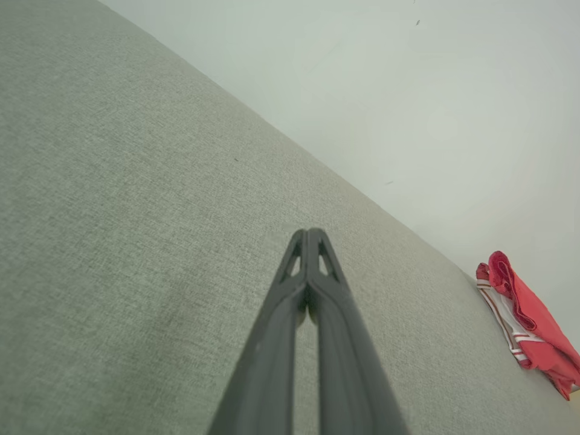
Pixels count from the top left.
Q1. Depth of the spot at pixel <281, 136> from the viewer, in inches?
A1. 15.2 inches.

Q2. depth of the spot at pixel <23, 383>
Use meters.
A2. 0.099 meters.

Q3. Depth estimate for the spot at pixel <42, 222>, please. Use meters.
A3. 0.133 meters.

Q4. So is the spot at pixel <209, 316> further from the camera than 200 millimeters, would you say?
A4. Nope.

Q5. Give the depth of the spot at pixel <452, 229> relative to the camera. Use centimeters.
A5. 65.5 centimeters.

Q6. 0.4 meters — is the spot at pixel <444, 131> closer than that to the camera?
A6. Nope.

